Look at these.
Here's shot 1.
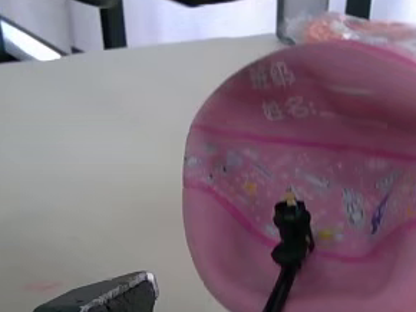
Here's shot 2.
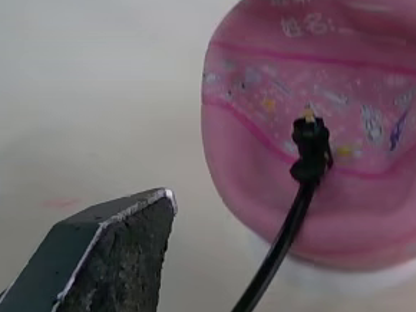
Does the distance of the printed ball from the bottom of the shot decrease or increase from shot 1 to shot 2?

increase

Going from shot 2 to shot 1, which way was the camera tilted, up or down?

up

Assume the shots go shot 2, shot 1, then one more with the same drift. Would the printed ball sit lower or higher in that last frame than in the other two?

lower

